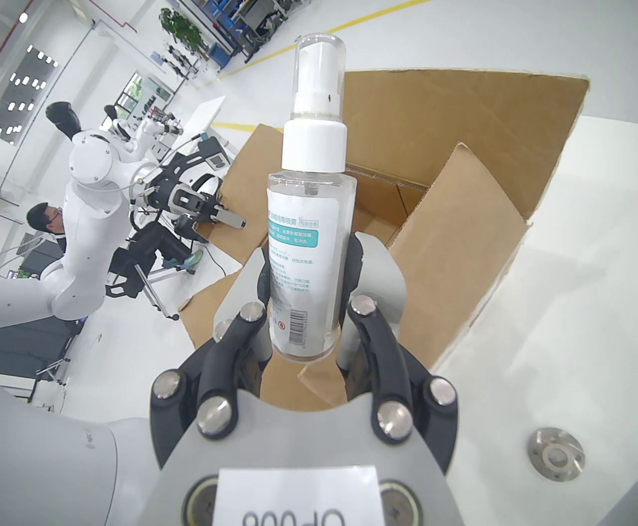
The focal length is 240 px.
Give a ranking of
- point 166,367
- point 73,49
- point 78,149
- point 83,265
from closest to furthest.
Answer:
point 78,149 < point 83,265 < point 166,367 < point 73,49

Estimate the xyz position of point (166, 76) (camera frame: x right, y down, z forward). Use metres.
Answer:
(-3.532, -4.407, 5.653)

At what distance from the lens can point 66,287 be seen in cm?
42.6

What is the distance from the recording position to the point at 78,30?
4687 millimetres

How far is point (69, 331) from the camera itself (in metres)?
3.95

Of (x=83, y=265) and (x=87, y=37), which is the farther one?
(x=87, y=37)

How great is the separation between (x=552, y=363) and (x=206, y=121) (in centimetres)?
236.2

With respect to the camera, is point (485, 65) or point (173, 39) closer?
point (485, 65)

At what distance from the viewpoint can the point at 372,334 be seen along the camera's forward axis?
0.252 ft

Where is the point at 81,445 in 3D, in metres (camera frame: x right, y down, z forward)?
(-0.314, 0.266, 0.298)

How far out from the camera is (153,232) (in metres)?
2.04

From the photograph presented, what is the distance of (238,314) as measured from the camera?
0.290 feet

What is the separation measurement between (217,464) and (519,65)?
1793mm

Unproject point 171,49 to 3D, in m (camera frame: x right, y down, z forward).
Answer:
(-3.182, -4.755, 5.204)

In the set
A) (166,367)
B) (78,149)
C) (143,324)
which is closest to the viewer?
(78,149)

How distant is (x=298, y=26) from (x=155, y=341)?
186.89 inches

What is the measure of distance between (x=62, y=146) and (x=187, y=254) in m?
5.91

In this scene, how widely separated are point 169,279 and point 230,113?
278.5 centimetres

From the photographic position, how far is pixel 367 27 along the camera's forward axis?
2188mm

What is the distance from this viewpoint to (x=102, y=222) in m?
0.40

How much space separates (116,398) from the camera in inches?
92.02

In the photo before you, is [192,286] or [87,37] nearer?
[192,286]
